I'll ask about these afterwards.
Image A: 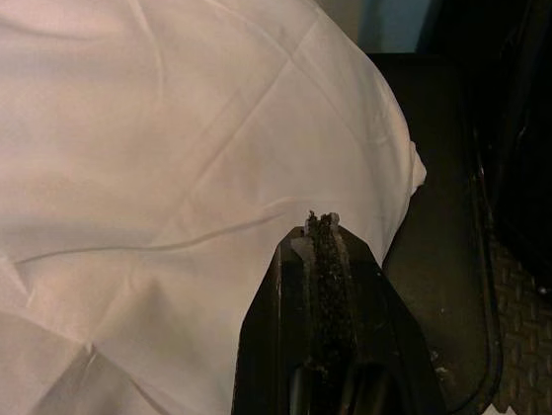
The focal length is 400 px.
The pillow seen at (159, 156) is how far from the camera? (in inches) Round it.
7 inches
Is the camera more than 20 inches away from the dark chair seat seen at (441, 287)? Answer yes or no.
no
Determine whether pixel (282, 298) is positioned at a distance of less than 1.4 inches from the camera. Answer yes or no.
no
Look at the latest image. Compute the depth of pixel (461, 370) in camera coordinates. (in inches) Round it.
13 inches
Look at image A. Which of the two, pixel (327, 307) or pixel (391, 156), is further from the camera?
pixel (391, 156)
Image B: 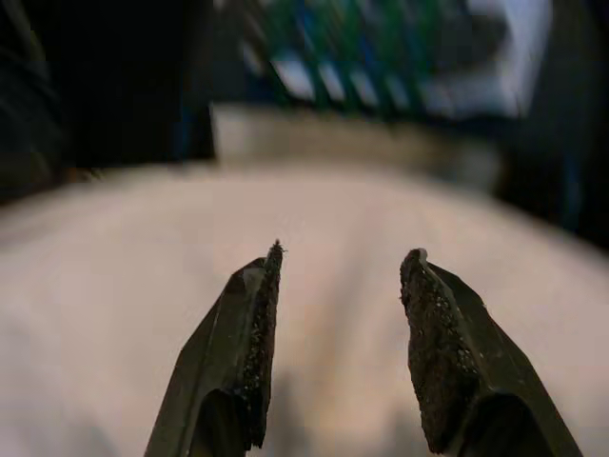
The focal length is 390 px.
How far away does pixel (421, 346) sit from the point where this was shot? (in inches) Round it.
4 inches
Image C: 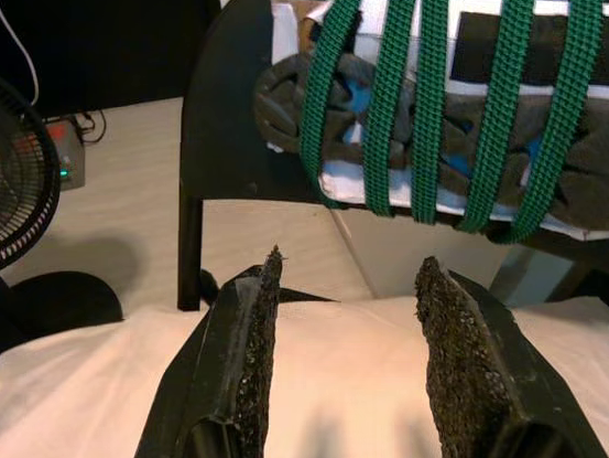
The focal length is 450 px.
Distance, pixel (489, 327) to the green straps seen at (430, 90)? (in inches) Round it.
8 inches
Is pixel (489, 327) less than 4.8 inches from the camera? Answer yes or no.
yes
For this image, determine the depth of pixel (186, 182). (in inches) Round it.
15 inches
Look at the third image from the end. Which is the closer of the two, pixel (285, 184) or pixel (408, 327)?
pixel (408, 327)
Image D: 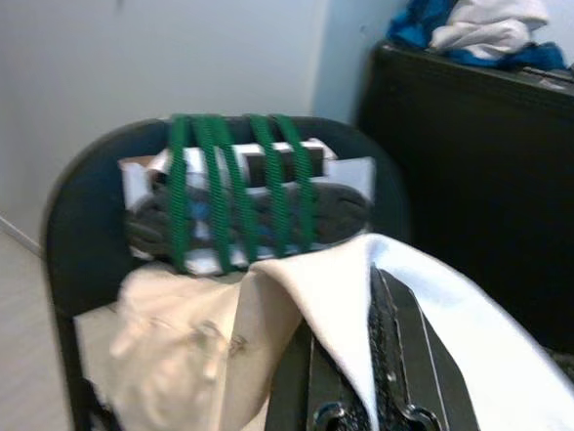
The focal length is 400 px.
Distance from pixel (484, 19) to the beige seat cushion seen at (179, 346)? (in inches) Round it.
24 inches
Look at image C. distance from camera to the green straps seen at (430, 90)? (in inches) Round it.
10 inches
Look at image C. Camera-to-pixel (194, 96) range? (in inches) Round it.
13 inches
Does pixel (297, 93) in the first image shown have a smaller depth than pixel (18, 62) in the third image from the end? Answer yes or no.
yes
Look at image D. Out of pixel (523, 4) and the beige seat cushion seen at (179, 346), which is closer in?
the beige seat cushion seen at (179, 346)
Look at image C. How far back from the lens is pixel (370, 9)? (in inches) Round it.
10 inches
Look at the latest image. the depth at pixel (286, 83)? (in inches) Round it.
22 inches
